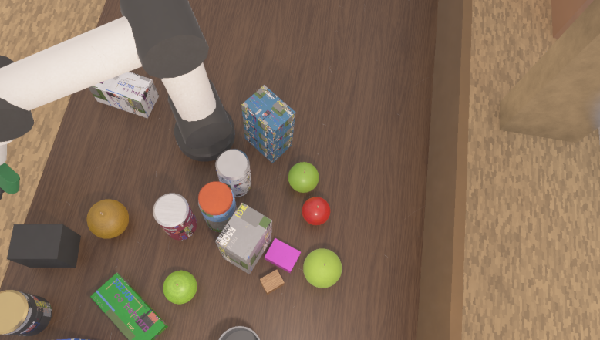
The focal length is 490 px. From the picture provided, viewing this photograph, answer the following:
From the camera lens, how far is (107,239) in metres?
1.014

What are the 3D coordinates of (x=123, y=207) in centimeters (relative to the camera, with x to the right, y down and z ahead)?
(-35.5, 7.4, 98.9)

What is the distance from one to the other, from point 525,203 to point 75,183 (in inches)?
66.72

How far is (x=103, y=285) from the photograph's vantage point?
3.127 ft

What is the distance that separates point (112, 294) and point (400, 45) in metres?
0.867

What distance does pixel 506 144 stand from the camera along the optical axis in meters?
2.090

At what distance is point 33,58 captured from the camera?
750 mm

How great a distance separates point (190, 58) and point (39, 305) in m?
0.548

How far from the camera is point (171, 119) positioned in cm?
111.7

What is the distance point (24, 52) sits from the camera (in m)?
2.101

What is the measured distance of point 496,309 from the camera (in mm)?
1845

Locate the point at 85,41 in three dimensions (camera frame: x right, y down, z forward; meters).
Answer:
(-0.316, -0.189, 0.725)

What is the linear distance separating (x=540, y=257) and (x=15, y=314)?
5.885 feet

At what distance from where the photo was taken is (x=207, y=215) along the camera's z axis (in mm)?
917

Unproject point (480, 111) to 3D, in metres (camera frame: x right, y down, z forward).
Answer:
(0.790, -0.256, 2.139)

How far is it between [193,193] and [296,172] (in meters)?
0.227

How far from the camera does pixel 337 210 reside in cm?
106.7

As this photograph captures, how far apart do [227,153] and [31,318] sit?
455 millimetres
